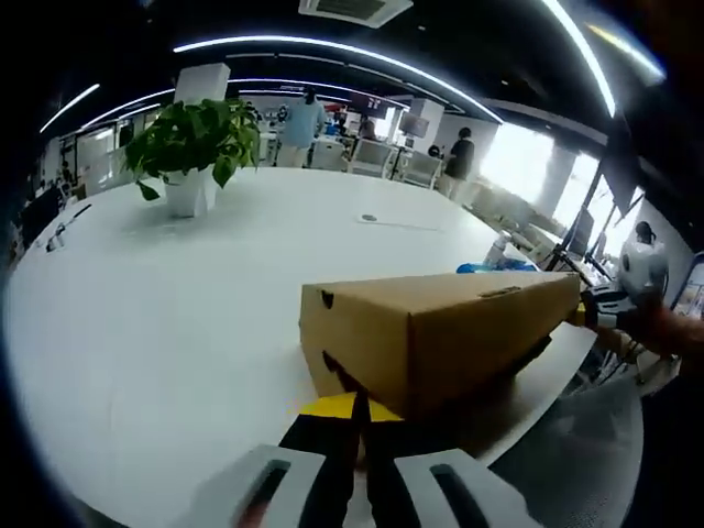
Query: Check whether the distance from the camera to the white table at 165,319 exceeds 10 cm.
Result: yep
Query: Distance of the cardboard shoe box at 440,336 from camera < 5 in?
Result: yep
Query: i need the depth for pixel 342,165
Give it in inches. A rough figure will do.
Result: approximately 105 in
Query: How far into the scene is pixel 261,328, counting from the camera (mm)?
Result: approximately 265 mm
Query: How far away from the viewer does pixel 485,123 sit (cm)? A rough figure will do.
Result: approximately 362 cm
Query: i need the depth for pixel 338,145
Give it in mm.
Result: approximately 2557 mm
